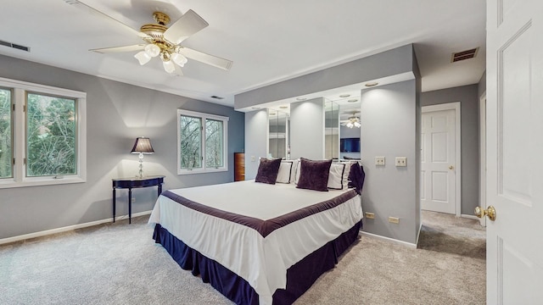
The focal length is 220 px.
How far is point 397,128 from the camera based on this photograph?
293 cm

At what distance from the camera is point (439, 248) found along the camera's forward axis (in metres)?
2.76

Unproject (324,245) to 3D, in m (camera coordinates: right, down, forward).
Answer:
(0.54, 0.95, 2.20)

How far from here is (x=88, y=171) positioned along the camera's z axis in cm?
360

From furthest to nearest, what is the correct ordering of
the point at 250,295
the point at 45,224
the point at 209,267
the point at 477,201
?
the point at 477,201 → the point at 45,224 → the point at 209,267 → the point at 250,295

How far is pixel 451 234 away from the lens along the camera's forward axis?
323cm

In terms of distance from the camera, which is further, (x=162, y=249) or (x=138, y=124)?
(x=138, y=124)

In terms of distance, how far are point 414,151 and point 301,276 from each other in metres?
2.14

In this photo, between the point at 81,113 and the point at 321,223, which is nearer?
the point at 321,223

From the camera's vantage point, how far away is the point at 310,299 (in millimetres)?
1794

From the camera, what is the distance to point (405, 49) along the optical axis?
263cm

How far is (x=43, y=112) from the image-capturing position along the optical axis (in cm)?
330

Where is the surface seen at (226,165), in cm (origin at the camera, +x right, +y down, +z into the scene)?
(-123, 36, 586)

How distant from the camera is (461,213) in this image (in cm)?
411

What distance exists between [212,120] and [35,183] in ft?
11.1

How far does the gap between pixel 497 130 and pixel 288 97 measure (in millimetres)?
3179

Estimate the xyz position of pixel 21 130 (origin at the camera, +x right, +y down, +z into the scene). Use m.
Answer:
(-3.53, -0.32, 3.05)

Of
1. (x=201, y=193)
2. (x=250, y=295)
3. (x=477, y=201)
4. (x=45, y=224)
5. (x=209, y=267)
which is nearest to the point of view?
(x=250, y=295)

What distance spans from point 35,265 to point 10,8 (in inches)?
101

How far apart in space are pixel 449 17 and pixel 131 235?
15.4ft

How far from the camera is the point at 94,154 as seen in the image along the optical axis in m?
3.67

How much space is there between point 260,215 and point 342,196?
1.32 m

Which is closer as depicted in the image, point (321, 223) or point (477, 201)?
point (321, 223)
